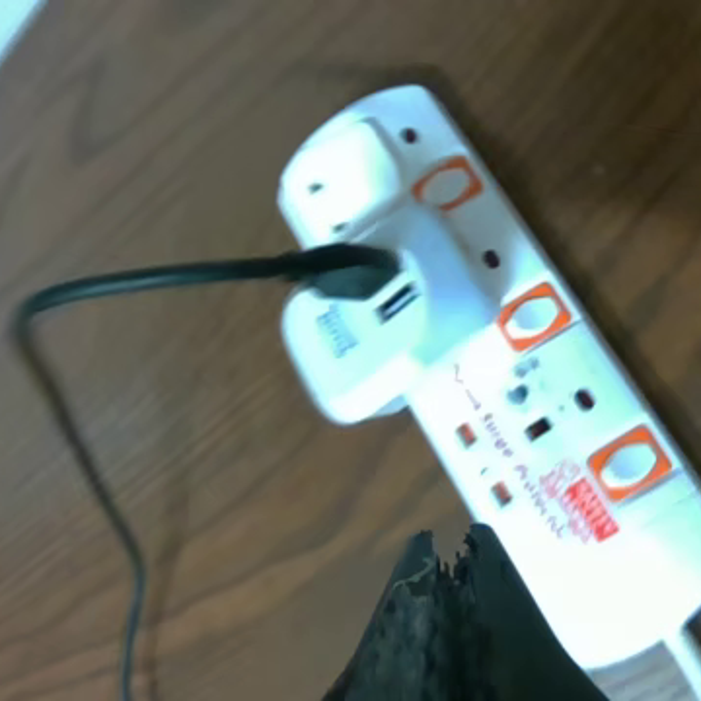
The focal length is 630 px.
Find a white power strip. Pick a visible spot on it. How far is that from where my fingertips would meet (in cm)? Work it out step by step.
Where the fingertips would meet: pixel (430, 579), depth ≈ 9.5 cm
White power strip: pixel (396, 351), depth ≈ 18.2 cm
Forward = object depth − fingertip depth = 18.2 − 9.5 = 8.7 cm
Right of the fingertips ≈ -1.0 cm
Down from the fingertips ≈ -3.4 cm
Total distance = √(forward² + right² + down²) = √(8.7² + (-1.0)² + (-3.4)²) = 9.4 cm
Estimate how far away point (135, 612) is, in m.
0.309
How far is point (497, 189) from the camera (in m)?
0.216
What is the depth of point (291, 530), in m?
0.269
